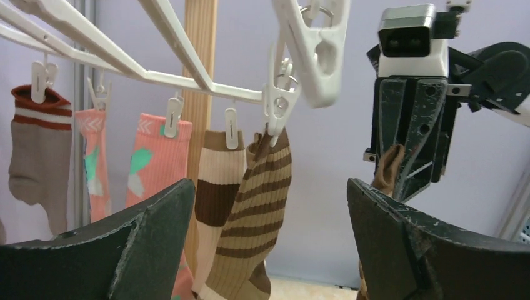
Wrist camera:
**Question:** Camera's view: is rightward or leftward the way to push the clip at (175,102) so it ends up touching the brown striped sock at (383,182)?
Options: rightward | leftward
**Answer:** rightward

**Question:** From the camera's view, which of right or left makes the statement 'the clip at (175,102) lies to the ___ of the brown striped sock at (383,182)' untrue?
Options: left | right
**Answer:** right

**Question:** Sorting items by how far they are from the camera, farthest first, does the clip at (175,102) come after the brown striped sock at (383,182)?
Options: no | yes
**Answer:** no

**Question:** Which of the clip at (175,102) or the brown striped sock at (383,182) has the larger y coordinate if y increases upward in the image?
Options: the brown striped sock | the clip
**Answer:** the clip

